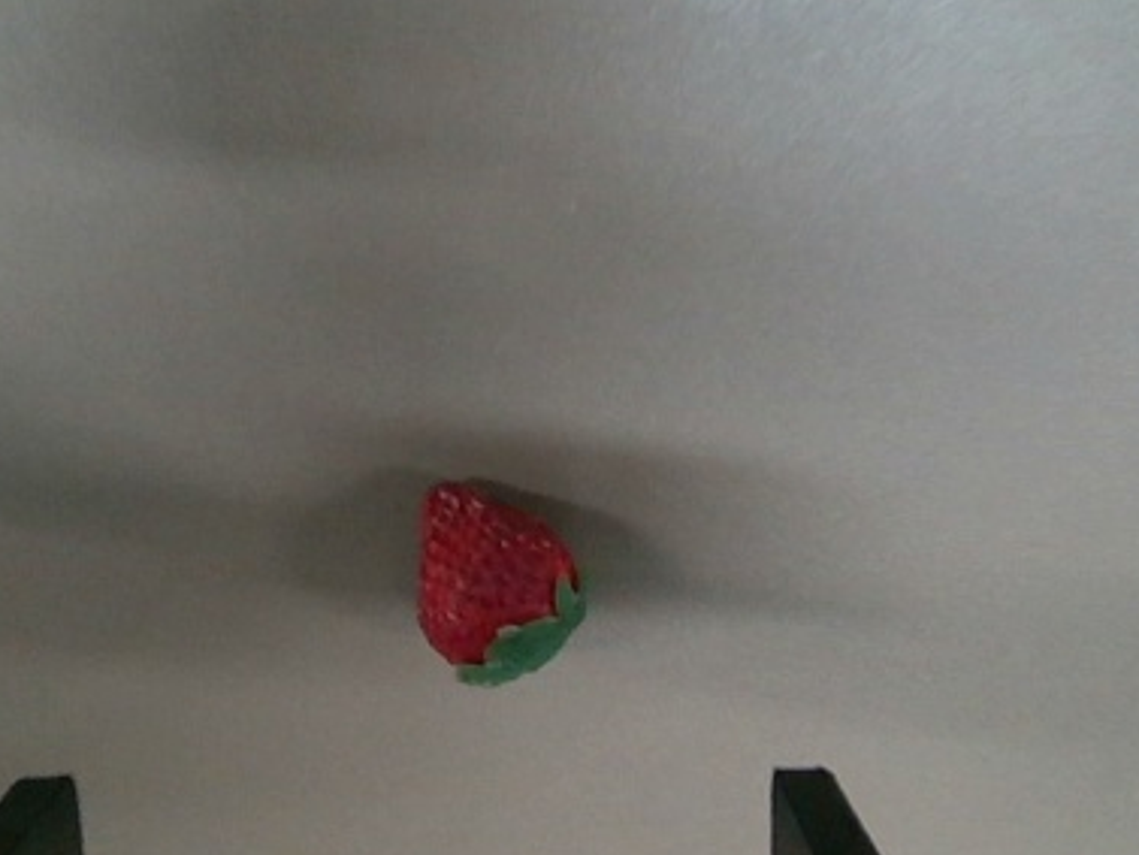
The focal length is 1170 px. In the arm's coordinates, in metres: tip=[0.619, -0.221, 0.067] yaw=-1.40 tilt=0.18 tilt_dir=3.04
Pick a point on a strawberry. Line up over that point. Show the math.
Strawberry: pixel (503, 602)
Where the gripper would land: (456, 612)
Offset right in the picture ≈ 0.009 m
Offset up in the picture ≈ 0.003 m
Picture right, in the arm's axes = (cos(yaw), sin(yaw)) = (cos(-1.40), sin(-1.40)) = (0.170, -0.985)
Picture up, in the arm's axes = (-sin(yaw), cos(yaw)) = (0.985, 0.170)
Move = offset right × picture right + offset up × picture up = 0.009 × (0.170, -0.985) + 0.003 × (0.985, 0.170) = (0.004, -0.008) m
Goal = tip + move = (0.619, -0.221) + (0.004, -0.008) = (0.623, -0.229) m
Distance to move = √(0.004² + (-0.008)²) = 0.009 m
Lined up already (within 0.02 m)? 0.009 < 0.02, so yes
